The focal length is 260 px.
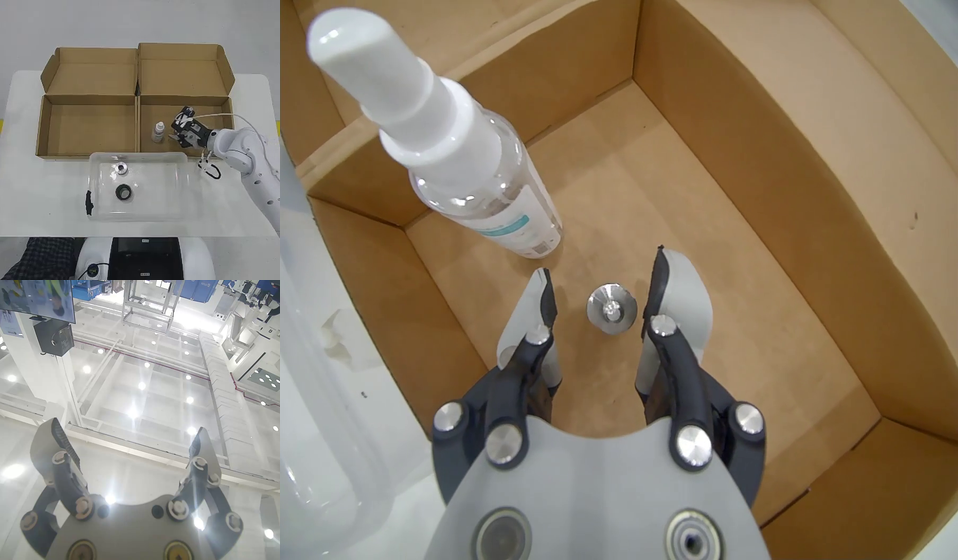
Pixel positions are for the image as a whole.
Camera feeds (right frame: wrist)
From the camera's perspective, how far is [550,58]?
136 millimetres

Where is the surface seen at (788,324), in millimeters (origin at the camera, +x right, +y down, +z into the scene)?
(122, 38, 168)

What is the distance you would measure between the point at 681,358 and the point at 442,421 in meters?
0.07

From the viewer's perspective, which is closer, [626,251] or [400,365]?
[400,365]

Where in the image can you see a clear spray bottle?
(485, 174)

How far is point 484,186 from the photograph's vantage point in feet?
0.25

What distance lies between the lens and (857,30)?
193 millimetres

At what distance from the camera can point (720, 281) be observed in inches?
6.72

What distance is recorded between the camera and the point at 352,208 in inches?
5.39

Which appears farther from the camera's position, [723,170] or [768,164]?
[723,170]

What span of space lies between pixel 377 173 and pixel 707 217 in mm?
200

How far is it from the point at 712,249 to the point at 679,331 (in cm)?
10.2

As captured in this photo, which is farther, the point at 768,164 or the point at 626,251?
the point at 626,251

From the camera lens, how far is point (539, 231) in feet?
0.41

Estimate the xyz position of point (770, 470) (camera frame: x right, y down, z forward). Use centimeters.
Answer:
(10.6, 13.3, 15.7)

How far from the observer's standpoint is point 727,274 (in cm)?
17.1

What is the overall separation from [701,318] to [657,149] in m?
0.14

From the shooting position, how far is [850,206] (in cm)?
11.3
